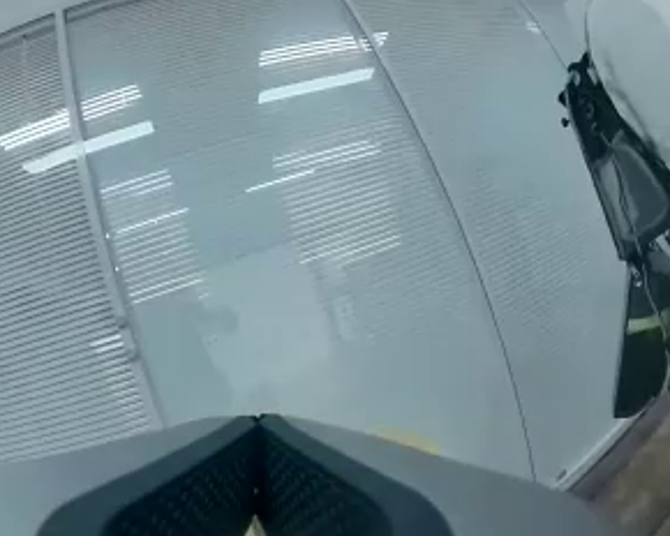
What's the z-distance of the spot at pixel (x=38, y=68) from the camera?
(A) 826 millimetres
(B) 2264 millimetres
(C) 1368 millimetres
A

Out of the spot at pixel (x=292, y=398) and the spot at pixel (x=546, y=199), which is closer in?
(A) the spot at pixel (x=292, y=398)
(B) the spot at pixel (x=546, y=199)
A

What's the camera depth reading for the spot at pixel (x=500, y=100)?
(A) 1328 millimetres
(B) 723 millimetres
A

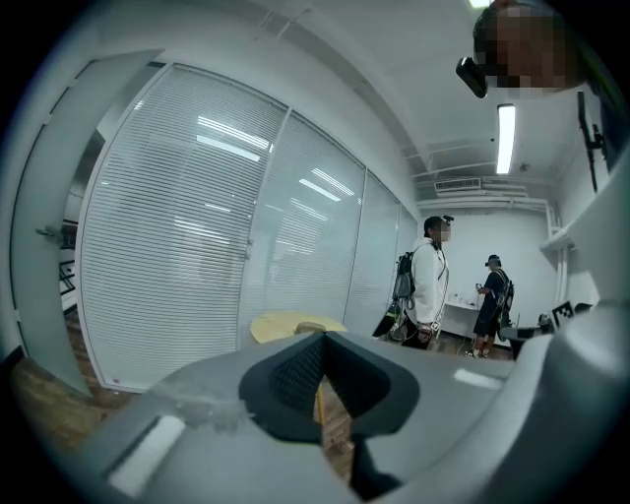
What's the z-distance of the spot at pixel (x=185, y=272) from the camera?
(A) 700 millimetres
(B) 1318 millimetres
A

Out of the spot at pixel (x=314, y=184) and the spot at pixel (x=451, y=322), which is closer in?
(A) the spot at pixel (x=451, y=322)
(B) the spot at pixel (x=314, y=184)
B

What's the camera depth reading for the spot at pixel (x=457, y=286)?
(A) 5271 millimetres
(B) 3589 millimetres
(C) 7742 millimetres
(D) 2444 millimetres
D

